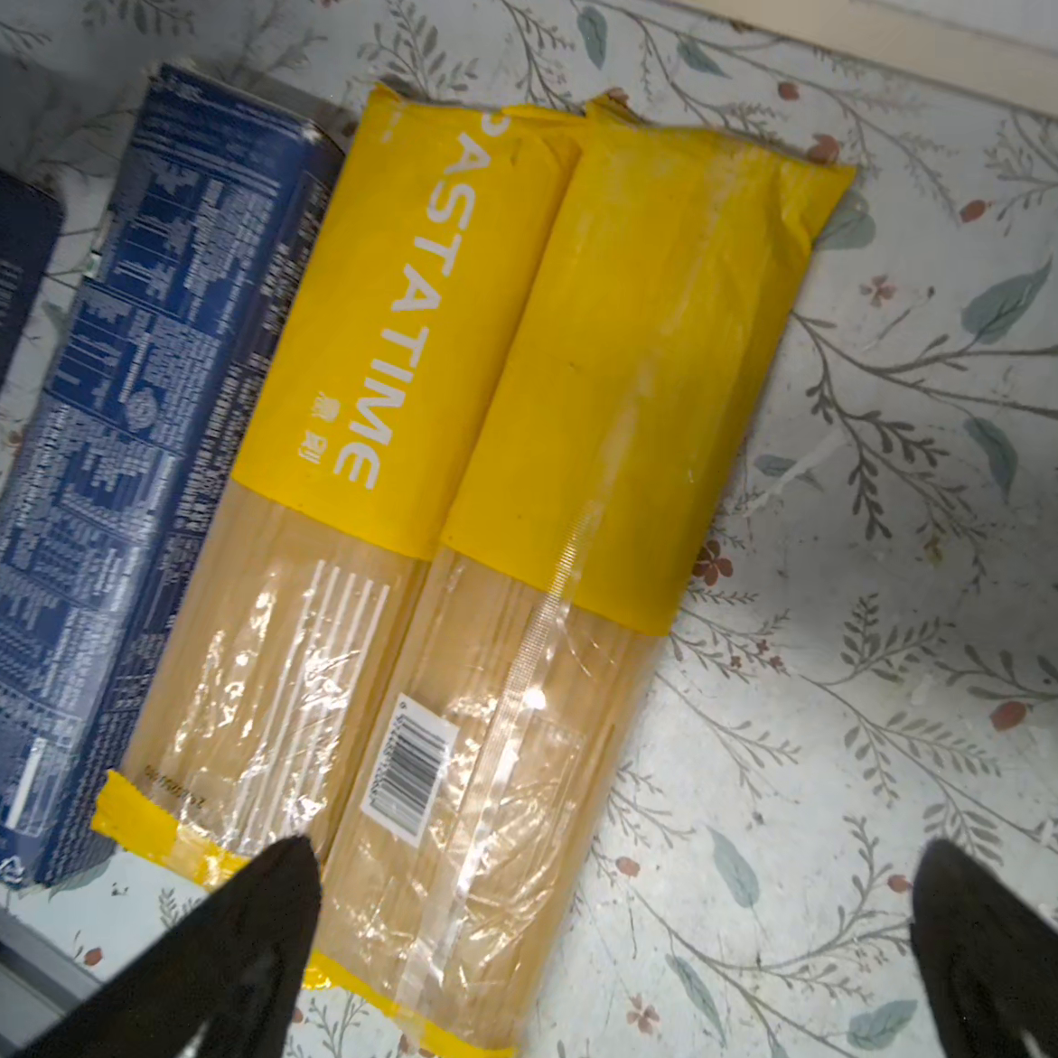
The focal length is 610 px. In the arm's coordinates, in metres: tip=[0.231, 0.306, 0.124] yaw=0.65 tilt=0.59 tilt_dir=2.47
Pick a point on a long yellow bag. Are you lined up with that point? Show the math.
Long yellow bag: at (245, 751)
Going straight down, the gripper lands at: (677, 733)
Offset right in the picture ≈ -0.142 m
Offset up in the picture ≈ -0.007 m
Picture right, in the arm's axes = (cos(yaw), sin(yaw)) = (cos(0.65), sin(0.65)) = (0.796, 0.605)
Picture up, in the arm's axes = (-sin(yaw), cos(yaw)) = (-0.605, 0.796)
Move = offset right × picture right + offset up × picture up = -0.142 × (0.796, 0.605) + (-0.007) × (-0.605, 0.796) = (-0.109, -0.091) m
New position = tip + move = (0.231, 0.306) + (-0.109, -0.091) = (0.122, 0.215) m
Distance to move = √((-0.109)² + (-0.091)²) = 0.142 m
Lined up (within 0.02 m)? 0.142 ≥ 0.02, so no
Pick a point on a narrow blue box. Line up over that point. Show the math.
Narrow blue box: at (227, 174)
Going straight down, the gripper lands at: (677, 733)
Offset right in the picture ≈ -0.148 m
Offset up in the picture ≈ 0.173 m
Picture right, in the arm's axes = (cos(yaw), sin(yaw)) = (cos(0.65), sin(0.65)) = (0.796, 0.605)
Picture up, in the arm's axes = (-sin(yaw), cos(yaw)) = (-0.605, 0.796)
Move = offset right × picture right + offset up × picture up = -0.148 × (0.796, 0.605) + 0.173 × (-0.605, 0.796) = (-0.222, 0.048) m
New position = tip + move = (0.231, 0.306) + (-0.222, 0.048) = (0.009, 0.354) m
Distance to move = √((-0.222)² + 0.048²) = 0.227 m
Lined up before moving (within 0.02 m)? 0.227 ≥ 0.02, so no
